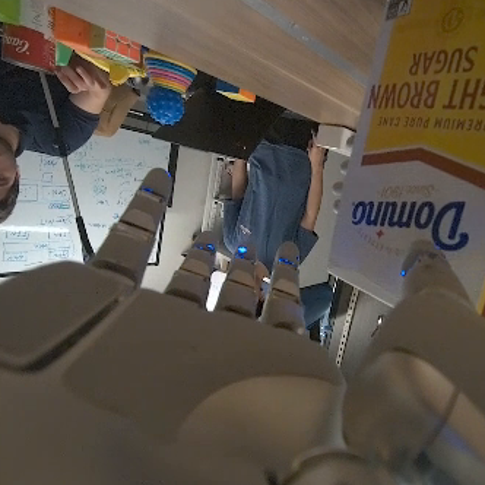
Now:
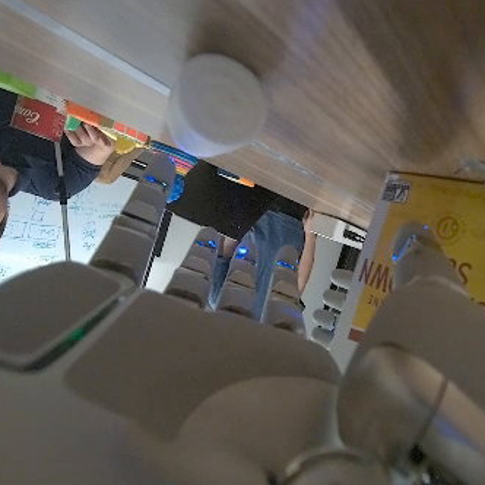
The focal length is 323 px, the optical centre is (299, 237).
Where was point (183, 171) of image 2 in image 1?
[181, 90]
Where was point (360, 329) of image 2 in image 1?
[372, 152]
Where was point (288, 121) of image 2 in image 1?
out of view
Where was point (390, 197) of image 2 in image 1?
[394, 14]
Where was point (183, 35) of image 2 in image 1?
out of view
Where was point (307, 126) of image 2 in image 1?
out of view
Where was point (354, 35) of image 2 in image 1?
out of view
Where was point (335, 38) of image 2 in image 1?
out of view
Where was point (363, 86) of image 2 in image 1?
out of view
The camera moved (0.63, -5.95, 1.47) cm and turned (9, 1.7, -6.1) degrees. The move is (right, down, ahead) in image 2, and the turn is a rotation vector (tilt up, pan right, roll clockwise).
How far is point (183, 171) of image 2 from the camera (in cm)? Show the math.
Match in image 1: (181, 90)
Lens distortion: small, but non-square pixels can throw off triangulation
Depth by eye ≈ 55.6 cm
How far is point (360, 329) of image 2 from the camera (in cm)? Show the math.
Match in image 1: (372, 152)
Lens distortion: small, but non-square pixels can throw off triangulation
Depth by eye ≈ 18.2 cm
